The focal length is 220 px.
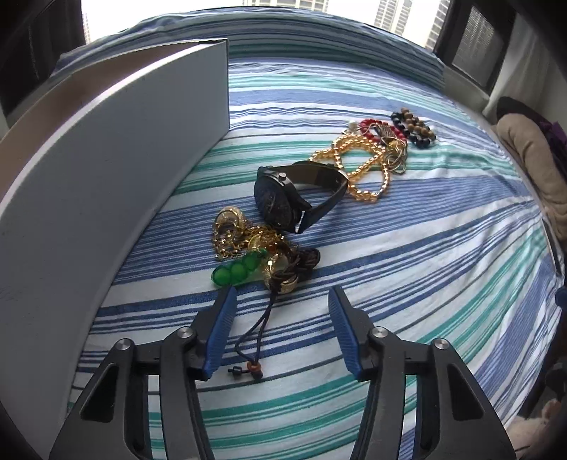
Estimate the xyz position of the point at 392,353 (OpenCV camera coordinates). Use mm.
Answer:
(40, 43, 64)

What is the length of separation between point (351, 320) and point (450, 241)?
152mm

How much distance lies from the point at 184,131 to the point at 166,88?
0.135 ft

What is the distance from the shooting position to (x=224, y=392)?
9.4cm

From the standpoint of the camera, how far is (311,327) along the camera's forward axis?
0.119m

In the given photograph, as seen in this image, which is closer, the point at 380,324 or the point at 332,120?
the point at 380,324

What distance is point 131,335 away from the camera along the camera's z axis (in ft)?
0.330

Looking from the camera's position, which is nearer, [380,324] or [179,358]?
[179,358]

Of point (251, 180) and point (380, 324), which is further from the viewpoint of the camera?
point (251, 180)

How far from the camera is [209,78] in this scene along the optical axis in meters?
0.129

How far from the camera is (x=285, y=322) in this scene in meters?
0.119

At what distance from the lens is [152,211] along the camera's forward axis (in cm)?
13.9

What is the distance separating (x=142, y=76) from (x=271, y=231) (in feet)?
0.411

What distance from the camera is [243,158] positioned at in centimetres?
18.2

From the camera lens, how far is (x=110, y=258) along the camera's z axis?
4.25 inches

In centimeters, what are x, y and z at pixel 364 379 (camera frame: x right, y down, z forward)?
(3.1, 5.4, 6.4)

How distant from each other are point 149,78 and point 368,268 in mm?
182

